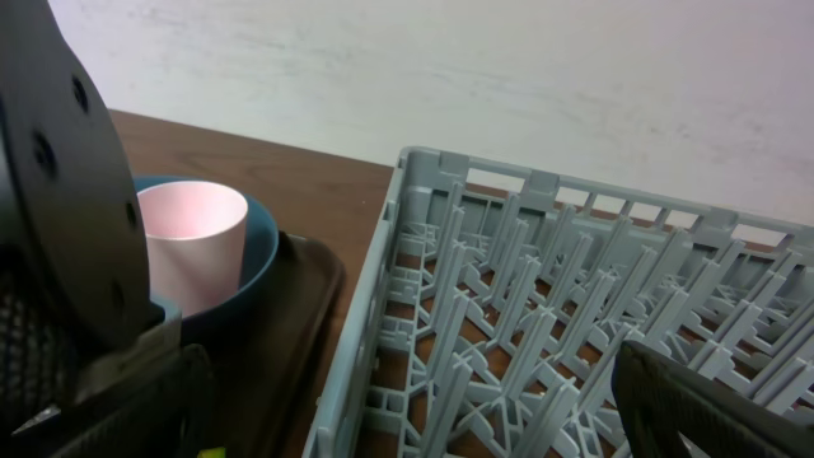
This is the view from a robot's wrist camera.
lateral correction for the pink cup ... left
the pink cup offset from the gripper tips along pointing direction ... 20.8cm
